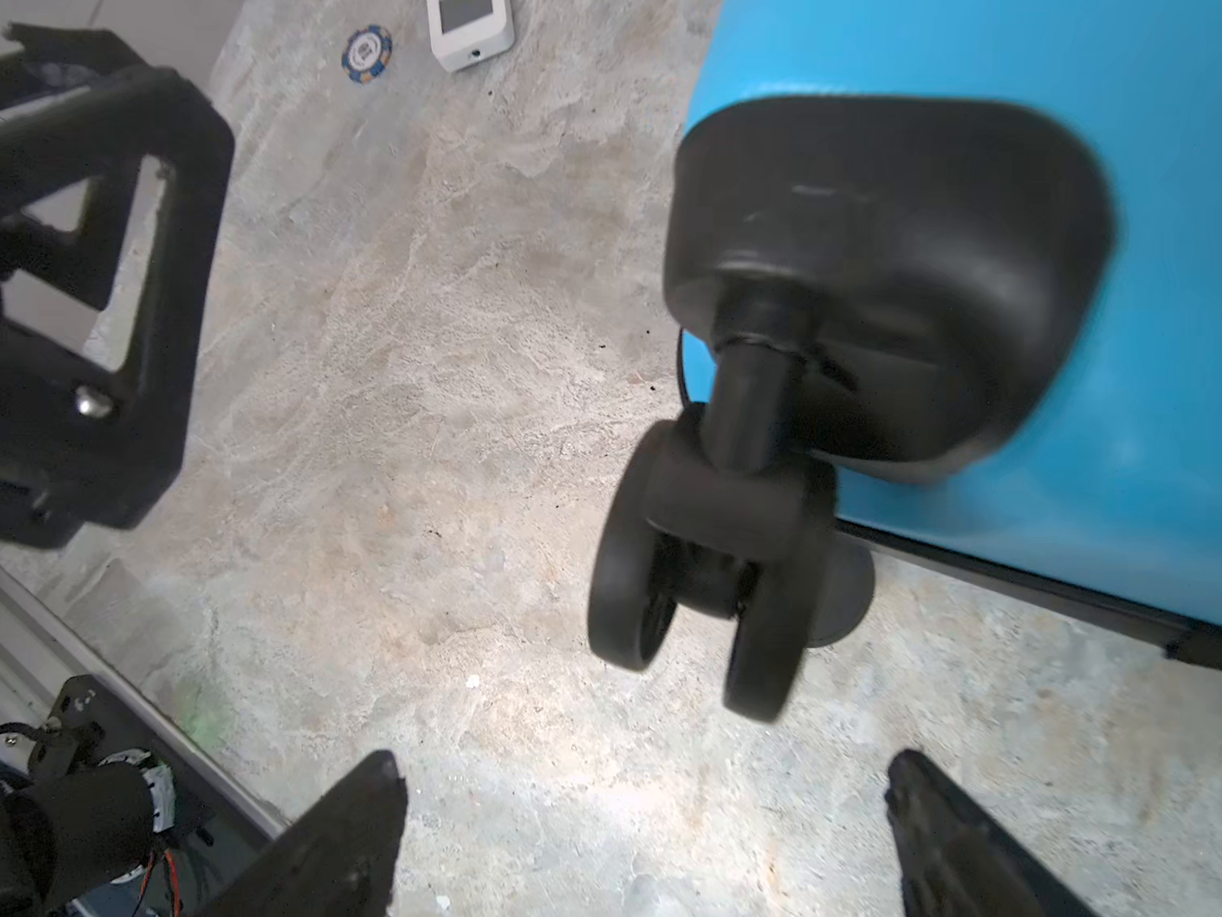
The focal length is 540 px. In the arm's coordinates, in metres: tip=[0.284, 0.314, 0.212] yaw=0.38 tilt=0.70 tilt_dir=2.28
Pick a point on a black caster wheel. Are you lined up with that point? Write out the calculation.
Black caster wheel: pixel (631, 607)
Where the gripper would land if it went straight down: (730, 646)
Offset right in the image ~ -0.002 m
Offset up in the image ~ 0.027 m
Image right, in the arm's axes = (cos(yaw), sin(yaw)) = (cos(0.38), sin(0.38)) = (0.929, 0.371)
Image up, in the arm's axes = (-sin(yaw), cos(yaw)) = (-0.371, 0.929)
Move = offset right * image right + offset up * image up = -0.002 * (0.929, 0.371) + 0.027 * (-0.371, 0.929) = (-0.012, 0.024) m
New position = tip + move = (0.284, 0.314) + (-0.012, 0.024) = (0.272, 0.338) m
Length of the move = sqrt((-0.012)**2 + 0.024**2) = 0.027 m
Lined up (within 0.02 m)? 0.027 >= 0.02, so no
